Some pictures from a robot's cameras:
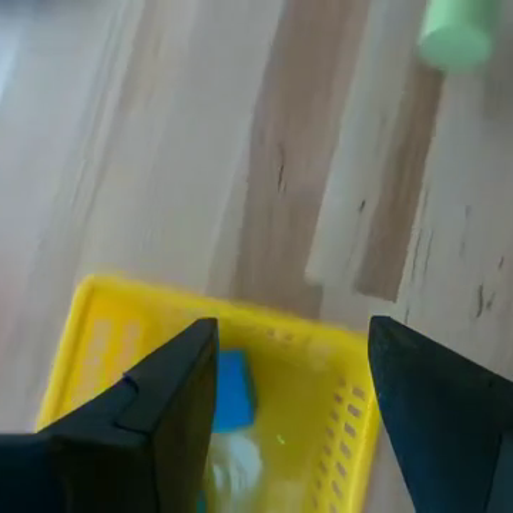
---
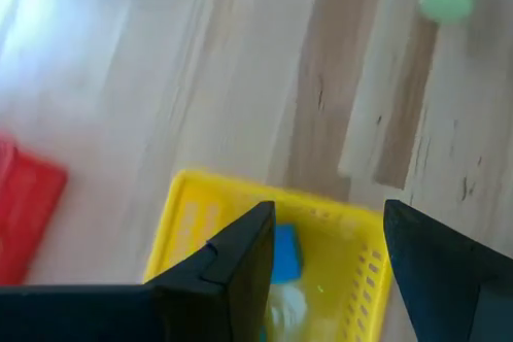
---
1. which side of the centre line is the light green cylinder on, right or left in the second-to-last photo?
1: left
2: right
2
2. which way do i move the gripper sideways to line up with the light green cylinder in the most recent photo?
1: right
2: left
1
